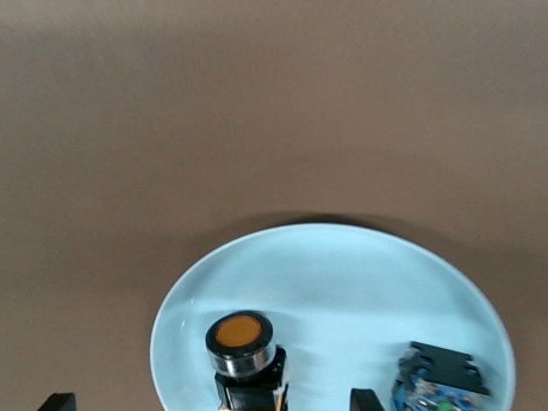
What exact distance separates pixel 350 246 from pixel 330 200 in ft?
0.08

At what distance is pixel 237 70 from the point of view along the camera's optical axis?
0.20 m

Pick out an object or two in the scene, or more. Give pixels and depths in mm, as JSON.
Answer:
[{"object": "switch", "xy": [248, 378], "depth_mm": 226}]

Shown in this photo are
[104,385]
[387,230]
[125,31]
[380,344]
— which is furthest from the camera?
[104,385]

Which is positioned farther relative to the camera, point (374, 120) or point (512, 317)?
point (512, 317)

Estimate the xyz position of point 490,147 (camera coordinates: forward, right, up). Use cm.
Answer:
(20.1, 9.1, 2.4)

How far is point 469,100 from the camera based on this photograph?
19.5 centimetres

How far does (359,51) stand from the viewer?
0.19 metres

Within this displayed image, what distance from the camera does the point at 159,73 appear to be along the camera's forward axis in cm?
20.5

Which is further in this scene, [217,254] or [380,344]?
[380,344]

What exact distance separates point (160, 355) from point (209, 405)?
0.05m

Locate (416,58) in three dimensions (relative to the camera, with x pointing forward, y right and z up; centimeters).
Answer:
(19.2, 5.7, 5.9)

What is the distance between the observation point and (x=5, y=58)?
8.31 inches

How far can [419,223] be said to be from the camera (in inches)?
8.56

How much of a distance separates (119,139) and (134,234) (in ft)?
0.16

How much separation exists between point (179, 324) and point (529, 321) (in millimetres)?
178

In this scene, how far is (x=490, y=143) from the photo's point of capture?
0.659 ft

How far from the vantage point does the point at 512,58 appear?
0.19 m
